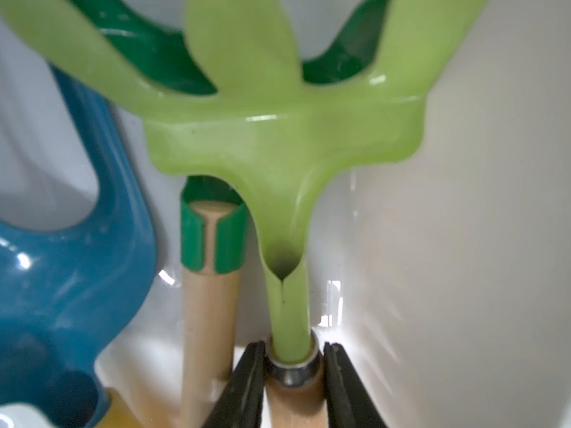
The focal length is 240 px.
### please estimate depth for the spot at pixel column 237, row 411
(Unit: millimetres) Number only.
63

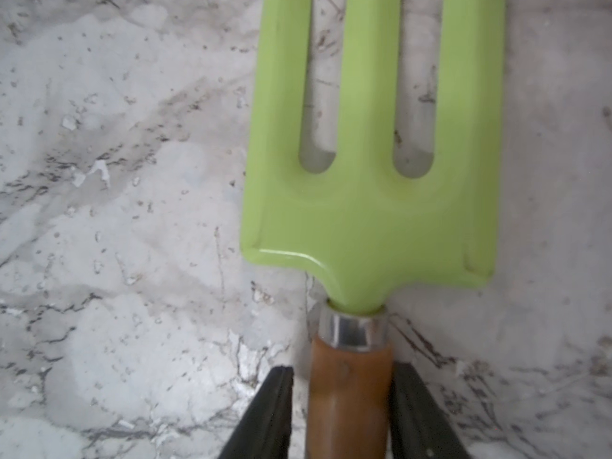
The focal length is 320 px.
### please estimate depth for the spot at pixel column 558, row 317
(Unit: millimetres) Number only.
86

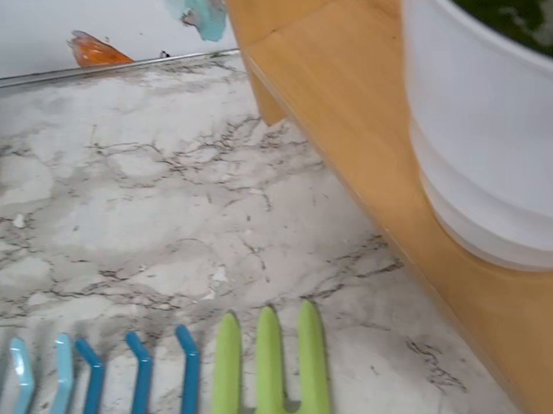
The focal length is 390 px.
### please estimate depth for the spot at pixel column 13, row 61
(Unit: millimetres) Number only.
435

